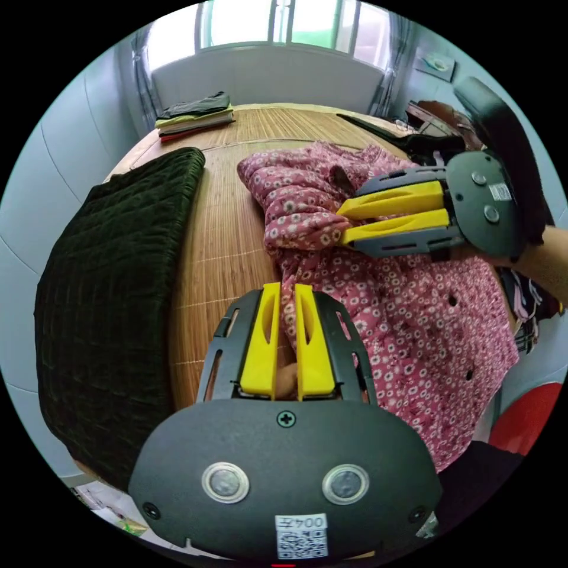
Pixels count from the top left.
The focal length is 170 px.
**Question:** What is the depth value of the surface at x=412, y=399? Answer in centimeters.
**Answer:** 12.3 centimeters

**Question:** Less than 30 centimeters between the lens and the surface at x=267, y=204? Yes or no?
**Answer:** yes

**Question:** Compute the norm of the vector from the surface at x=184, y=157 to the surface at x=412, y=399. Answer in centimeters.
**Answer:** 48.4 centimeters

